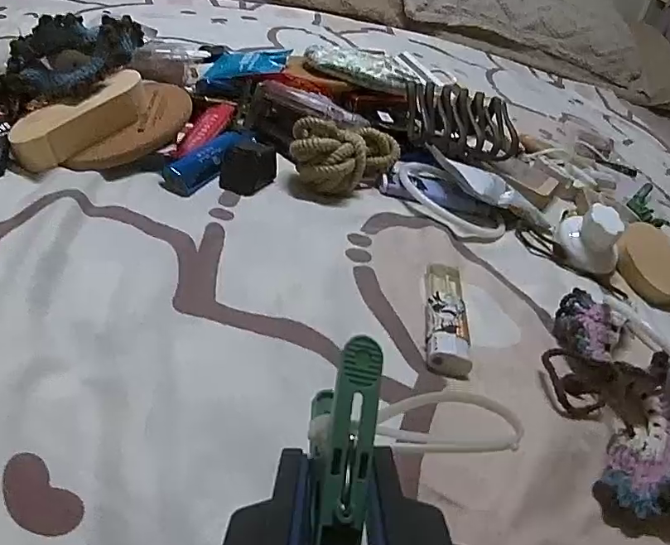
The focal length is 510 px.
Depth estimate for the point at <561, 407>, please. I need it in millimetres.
About 207 mm from the camera.
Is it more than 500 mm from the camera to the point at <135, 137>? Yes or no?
No
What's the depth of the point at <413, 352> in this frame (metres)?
Roughly 0.21 m from the viewpoint.
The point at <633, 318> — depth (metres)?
Looks like 0.29 m.
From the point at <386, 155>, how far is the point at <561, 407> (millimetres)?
I'd say 198 mm.
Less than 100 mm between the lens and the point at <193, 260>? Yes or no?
No
